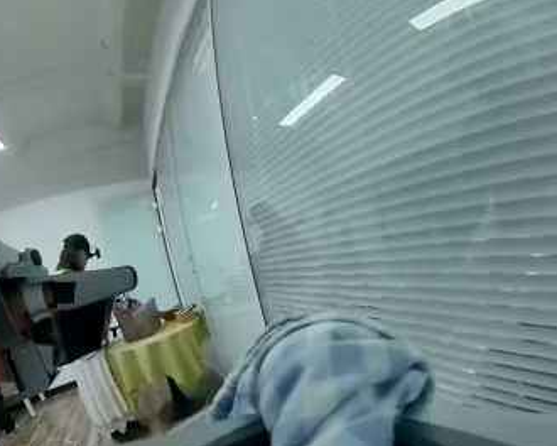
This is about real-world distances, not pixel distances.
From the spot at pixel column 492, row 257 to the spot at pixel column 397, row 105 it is 262mm.
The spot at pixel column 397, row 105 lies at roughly 362mm from the camera.
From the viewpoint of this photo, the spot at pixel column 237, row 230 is 946mm away.
